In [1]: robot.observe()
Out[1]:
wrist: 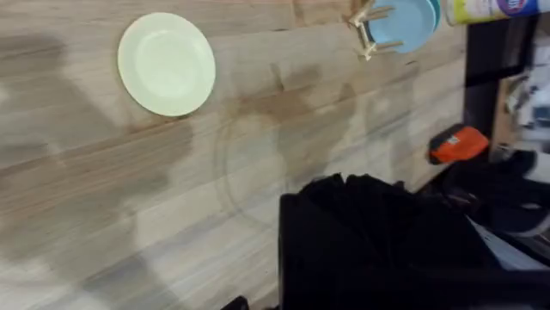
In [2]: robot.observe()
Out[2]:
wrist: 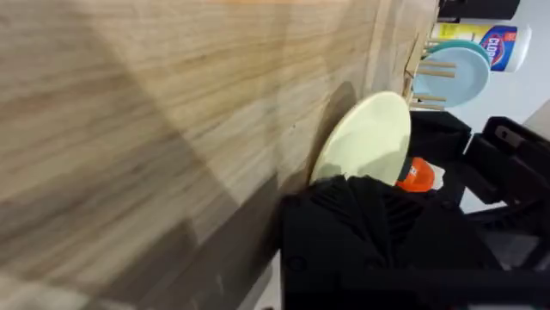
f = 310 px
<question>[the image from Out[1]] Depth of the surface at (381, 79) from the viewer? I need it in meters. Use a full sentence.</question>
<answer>The surface at (381, 79) is at a depth of 0.662 m.</answer>
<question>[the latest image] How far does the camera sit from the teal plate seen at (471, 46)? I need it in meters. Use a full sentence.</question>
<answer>The distance between the lens and the teal plate seen at (471, 46) is 0.497 m.</answer>
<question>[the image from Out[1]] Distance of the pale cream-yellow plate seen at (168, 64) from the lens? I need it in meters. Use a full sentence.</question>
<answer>Along the camera's viewing axis, the pale cream-yellow plate seen at (168, 64) is 0.365 m out.</answer>
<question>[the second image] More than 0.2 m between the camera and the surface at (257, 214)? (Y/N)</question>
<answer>N</answer>
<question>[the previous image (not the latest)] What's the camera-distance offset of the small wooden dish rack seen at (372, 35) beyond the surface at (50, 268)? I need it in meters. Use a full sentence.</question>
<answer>Taking the surface at (50, 268) as the reference, the small wooden dish rack seen at (372, 35) is farther away by 0.285 m.</answer>
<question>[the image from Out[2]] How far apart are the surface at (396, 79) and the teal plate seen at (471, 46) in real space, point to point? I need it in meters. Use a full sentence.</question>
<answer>The actual distance between the surface at (396, 79) and the teal plate seen at (471, 46) is close to 0.165 m.</answer>
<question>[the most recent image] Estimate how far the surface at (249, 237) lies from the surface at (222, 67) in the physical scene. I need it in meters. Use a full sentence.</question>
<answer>The straight-line distance between the surface at (222, 67) and the surface at (249, 237) is 0.075 m.</answer>
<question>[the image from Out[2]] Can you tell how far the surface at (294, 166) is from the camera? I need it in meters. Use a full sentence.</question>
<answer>Measured from the camera, the surface at (294, 166) is 0.169 m away.</answer>
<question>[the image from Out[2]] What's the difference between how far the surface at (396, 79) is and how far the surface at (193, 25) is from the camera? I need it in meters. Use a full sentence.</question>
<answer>Relative to the surface at (193, 25), the surface at (396, 79) is further back by 0.365 m.</answer>
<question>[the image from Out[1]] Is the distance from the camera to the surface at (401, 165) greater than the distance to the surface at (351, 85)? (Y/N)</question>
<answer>Y</answer>
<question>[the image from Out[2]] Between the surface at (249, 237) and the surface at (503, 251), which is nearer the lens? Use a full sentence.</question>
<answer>Between the surface at (503, 251) and the surface at (249, 237), the one that comes first in depth is the surface at (249, 237).</answer>
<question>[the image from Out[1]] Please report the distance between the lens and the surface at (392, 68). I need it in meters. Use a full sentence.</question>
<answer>As far as I can tell, the surface at (392, 68) is 0.681 m from the camera.</answer>
